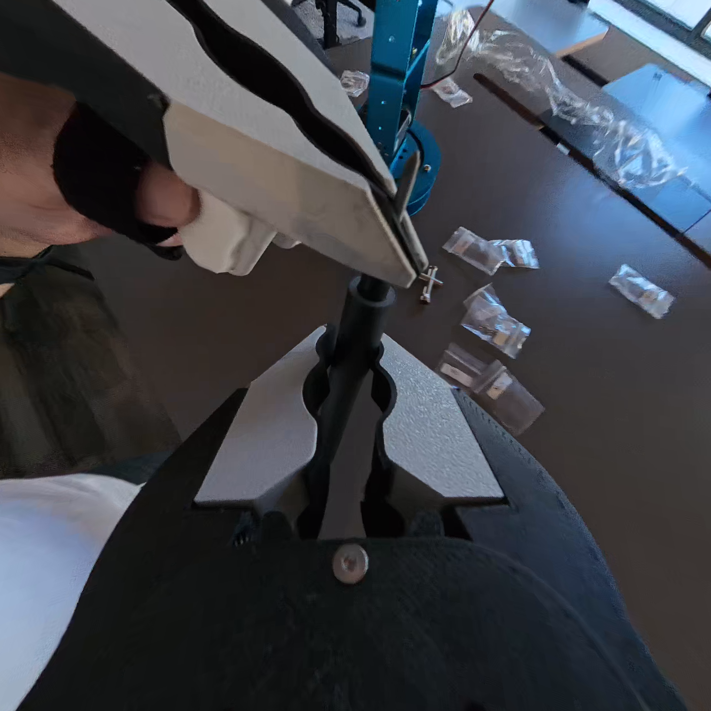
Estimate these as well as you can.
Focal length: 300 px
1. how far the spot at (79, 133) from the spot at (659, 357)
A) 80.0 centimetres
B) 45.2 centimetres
B) 45.2 centimetres
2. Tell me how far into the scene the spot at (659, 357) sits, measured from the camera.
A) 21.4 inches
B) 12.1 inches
B) 12.1 inches
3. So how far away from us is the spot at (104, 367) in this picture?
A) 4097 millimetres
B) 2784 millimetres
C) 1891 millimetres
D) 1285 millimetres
D) 1285 millimetres
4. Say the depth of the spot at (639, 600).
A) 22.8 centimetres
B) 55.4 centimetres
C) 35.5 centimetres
A) 22.8 centimetres
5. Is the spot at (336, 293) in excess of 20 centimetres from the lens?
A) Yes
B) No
A) Yes
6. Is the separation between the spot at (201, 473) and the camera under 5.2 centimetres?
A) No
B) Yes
A) No
